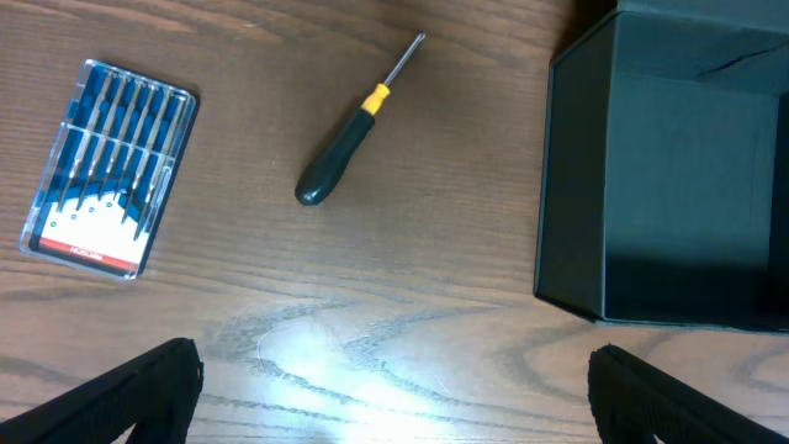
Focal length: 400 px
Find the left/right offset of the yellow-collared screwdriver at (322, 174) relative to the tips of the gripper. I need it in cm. Left: 5.0 cm.
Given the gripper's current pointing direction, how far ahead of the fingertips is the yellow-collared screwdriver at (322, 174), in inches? 7.3 in.
